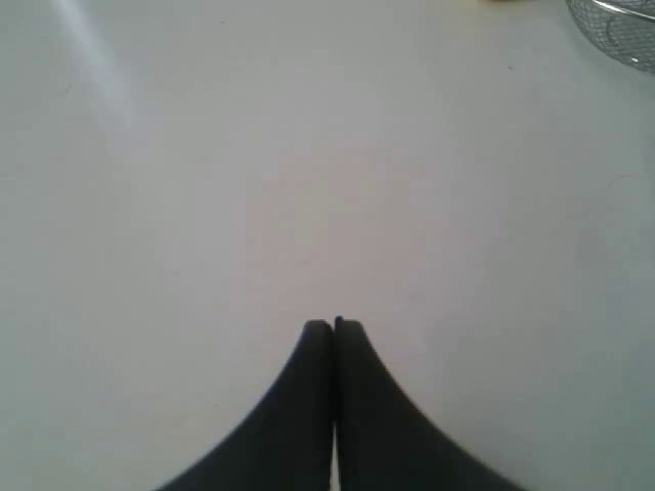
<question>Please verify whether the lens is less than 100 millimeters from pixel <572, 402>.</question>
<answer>Nope.</answer>
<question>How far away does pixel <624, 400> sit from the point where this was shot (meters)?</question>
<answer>About 0.207 meters.</answer>
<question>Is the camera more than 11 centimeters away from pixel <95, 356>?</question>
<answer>Yep.</answer>
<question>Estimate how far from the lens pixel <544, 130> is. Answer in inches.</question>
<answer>That's 12.7 inches.</answer>
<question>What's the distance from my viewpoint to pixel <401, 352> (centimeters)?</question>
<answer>Maybe 23.3 centimeters.</answer>
